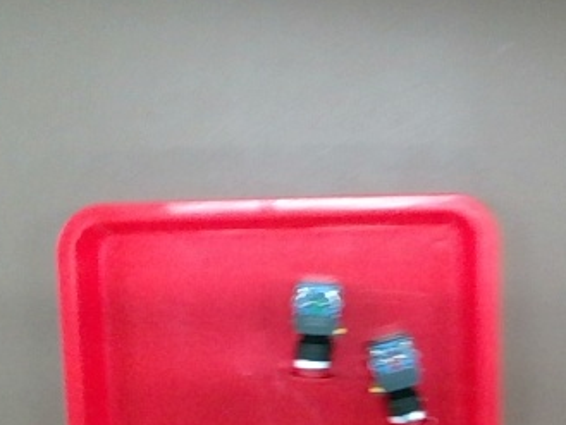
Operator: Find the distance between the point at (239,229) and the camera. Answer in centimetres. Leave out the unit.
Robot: 54.3
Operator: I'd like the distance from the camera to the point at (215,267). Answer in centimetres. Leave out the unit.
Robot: 54.5
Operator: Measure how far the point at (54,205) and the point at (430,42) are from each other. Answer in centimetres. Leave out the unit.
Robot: 32.7
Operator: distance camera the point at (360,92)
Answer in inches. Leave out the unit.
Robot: 21.0
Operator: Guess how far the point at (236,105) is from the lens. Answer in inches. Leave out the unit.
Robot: 21.2
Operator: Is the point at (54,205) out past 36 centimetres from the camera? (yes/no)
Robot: yes
